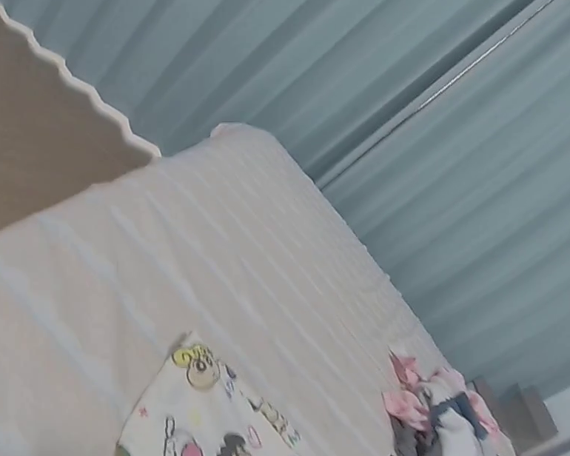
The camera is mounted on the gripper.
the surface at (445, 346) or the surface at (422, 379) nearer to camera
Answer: the surface at (422, 379)
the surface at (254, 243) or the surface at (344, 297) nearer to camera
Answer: the surface at (254, 243)
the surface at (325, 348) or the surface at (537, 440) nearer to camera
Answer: the surface at (325, 348)
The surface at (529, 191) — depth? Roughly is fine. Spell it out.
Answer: one hundred forty-two centimetres
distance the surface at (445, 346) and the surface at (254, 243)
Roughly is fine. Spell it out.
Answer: one hundred forty-eight centimetres
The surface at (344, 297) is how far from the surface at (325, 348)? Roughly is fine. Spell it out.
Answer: twenty-four centimetres
